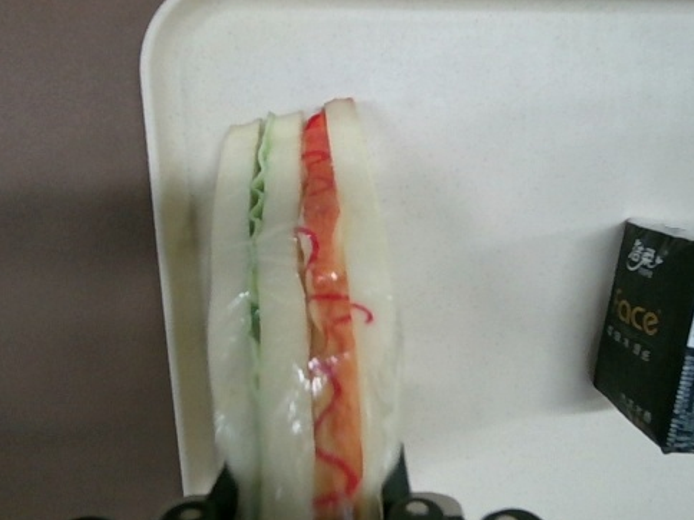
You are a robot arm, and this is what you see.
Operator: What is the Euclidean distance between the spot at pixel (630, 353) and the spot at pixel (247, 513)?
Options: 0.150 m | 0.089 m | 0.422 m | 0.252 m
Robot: 0.150 m
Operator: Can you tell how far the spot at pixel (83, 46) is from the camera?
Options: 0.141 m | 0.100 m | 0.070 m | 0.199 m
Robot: 0.199 m
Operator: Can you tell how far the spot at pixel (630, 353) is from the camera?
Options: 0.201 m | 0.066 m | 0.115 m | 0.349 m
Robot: 0.201 m
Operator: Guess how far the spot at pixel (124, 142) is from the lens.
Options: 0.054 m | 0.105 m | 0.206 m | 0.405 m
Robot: 0.206 m
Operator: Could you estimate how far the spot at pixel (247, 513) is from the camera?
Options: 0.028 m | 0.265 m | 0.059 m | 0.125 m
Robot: 0.125 m
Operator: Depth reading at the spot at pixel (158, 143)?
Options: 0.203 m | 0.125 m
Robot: 0.203 m
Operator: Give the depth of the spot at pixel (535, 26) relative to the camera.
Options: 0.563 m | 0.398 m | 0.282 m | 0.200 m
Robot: 0.200 m
